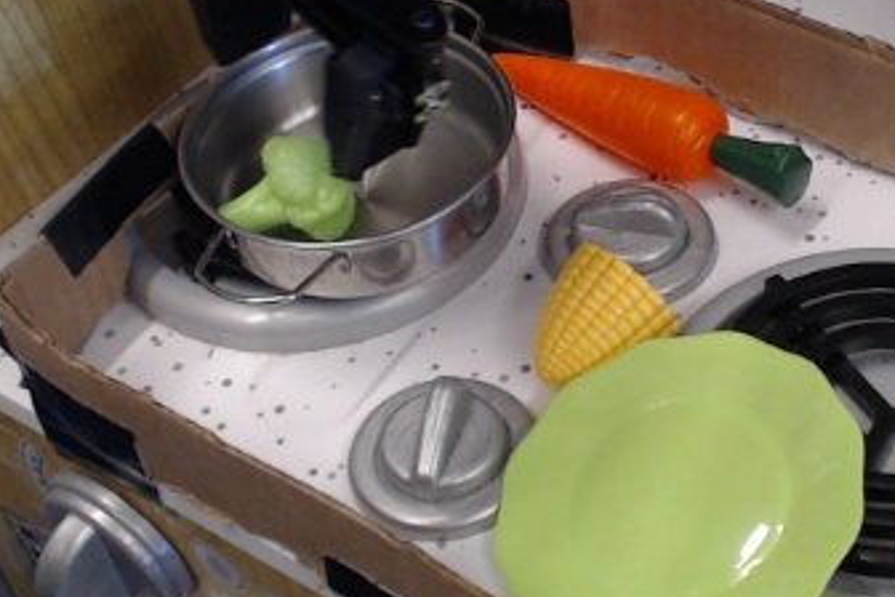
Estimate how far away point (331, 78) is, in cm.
40.9
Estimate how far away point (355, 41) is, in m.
0.410
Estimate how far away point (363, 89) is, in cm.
40.2
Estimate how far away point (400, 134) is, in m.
0.446
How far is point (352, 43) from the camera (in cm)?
40.9
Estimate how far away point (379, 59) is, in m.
0.402
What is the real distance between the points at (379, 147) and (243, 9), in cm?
5.7
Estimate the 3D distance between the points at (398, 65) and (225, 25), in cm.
7.4
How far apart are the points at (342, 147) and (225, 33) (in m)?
0.056
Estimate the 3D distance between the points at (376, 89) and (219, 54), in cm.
7.7
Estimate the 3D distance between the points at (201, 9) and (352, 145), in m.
0.065
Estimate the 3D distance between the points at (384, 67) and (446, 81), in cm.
1.6
